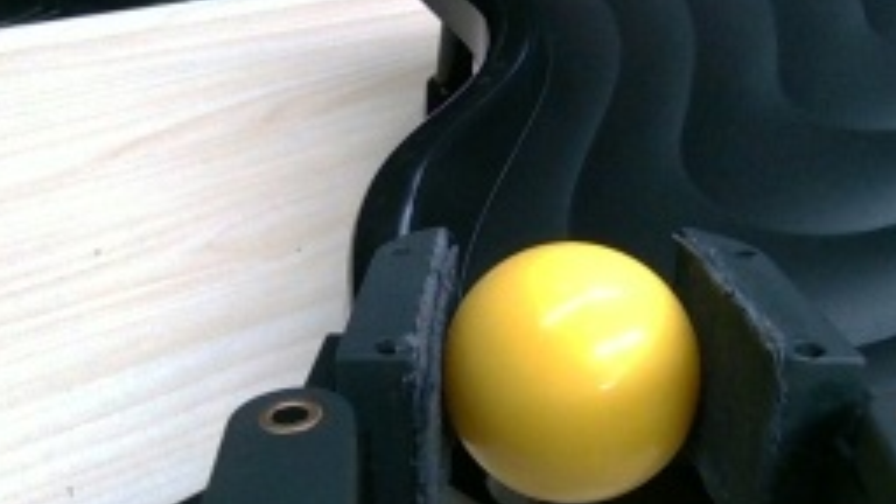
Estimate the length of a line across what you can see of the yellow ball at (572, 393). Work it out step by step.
Real size ~ 3.0 cm
Endpoints: (572, 243), (572, 502)
Size in the image = 502 - 243 = 259 px
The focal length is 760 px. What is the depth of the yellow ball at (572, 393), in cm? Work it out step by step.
Depth = focal length * real size / size in the image = 760 * 3.0 / 259 = 8.8 cm
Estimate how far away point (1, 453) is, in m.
0.212
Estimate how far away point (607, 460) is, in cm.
8.3
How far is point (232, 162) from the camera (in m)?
0.310
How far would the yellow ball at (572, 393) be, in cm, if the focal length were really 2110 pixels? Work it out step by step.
Depth = focal length * real size / size in the image = 2110 * 3.0 / 259 = 24.4 cm
